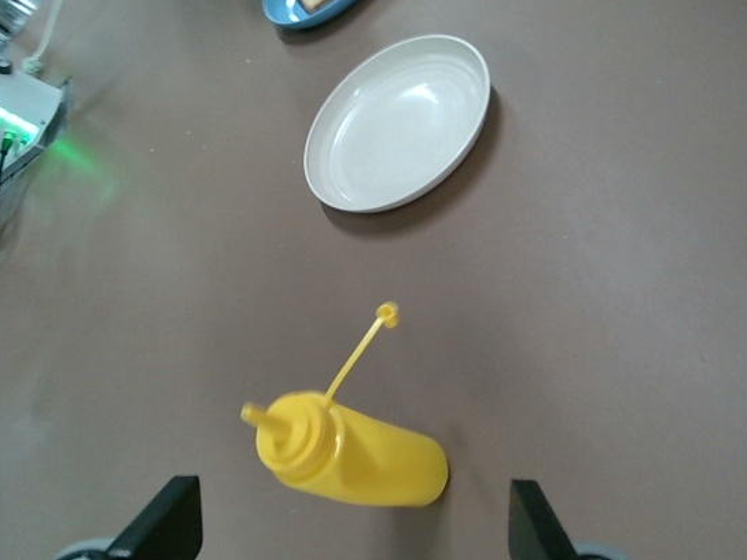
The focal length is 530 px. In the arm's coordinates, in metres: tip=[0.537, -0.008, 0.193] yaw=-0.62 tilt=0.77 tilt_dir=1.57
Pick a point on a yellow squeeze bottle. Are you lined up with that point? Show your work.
Yellow squeeze bottle: at (326, 449)
Where the gripper would land, going straight down: (537, 528)
Error right in the picture: about -0.060 m
Error up in the picture: about 0.031 m
Picture right, in the arm's axes = (cos(yaw), sin(yaw)) = (cos(-0.62), sin(-0.62)) = (0.814, -0.581)
Picture up, in the arm's axes = (-sin(yaw), cos(yaw)) = (0.581, 0.814)
Move = error right * picture right + error up * picture up = -0.060 * (0.814, -0.581) + 0.031 * (0.581, 0.814) = (-0.031, 0.060) m
Goal = tip + move = (0.537, -0.008) + (-0.031, 0.060) = (0.506, 0.052) m
Distance to move = sqrt((-0.031)^2 + 0.060^2) = 0.068 m
Lined up (within 0.02 m)? 0.068 >= 0.02, so no
